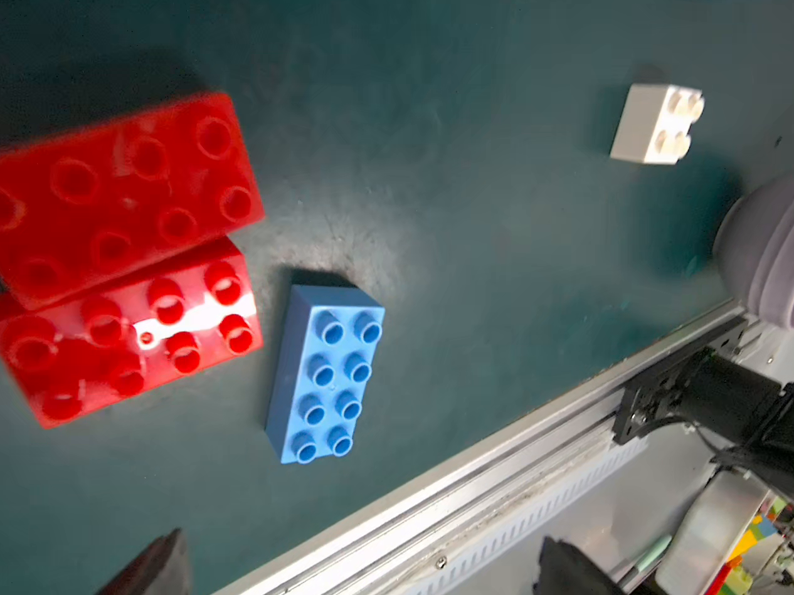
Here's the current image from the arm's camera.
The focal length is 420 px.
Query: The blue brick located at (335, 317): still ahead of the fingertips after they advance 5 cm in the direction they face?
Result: Yep
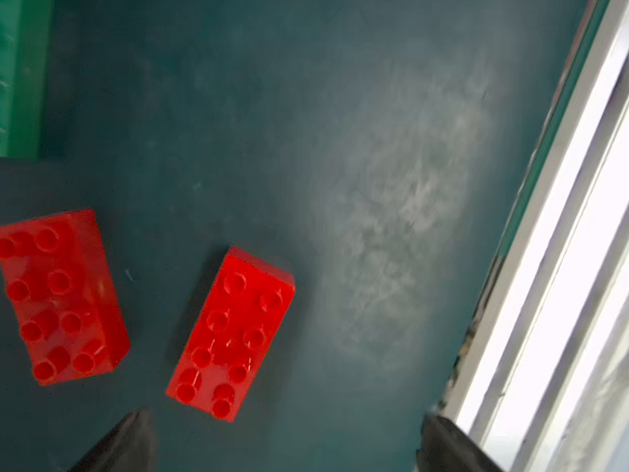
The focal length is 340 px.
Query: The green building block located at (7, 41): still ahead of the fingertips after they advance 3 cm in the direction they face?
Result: Yep
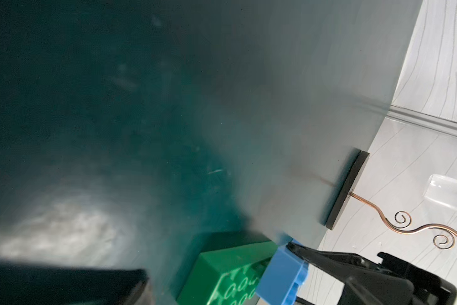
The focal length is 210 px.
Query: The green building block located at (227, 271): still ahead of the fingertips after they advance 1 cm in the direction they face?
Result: Yep
